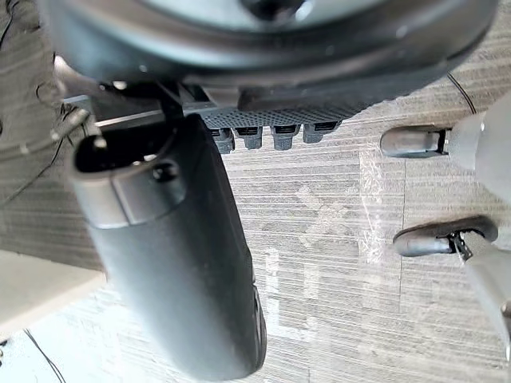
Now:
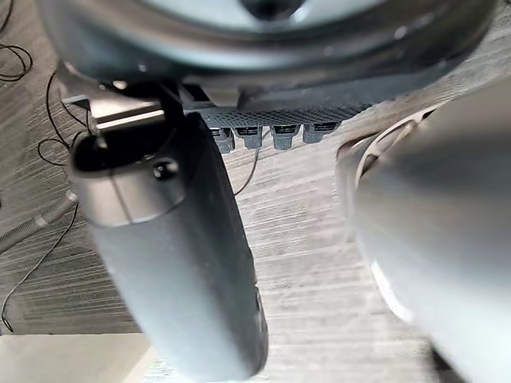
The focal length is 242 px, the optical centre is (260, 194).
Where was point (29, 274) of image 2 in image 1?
[12, 197]
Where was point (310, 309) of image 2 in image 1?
hidden
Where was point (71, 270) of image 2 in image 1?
[45, 200]
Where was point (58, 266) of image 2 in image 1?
[36, 195]
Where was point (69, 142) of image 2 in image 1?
hidden
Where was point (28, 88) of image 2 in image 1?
[43, 36]
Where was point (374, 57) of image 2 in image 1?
on the gripper
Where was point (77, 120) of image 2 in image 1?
hidden
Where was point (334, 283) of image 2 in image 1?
hidden
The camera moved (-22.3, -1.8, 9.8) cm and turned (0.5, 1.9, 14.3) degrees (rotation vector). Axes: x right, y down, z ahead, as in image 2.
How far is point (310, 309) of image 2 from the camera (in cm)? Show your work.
In image 1: hidden, so can't triangulate
Estimated depth ~ 72.3 cm
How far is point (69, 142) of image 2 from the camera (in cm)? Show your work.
In image 1: hidden, so can't triangulate
Estimated depth ~ 80.1 cm
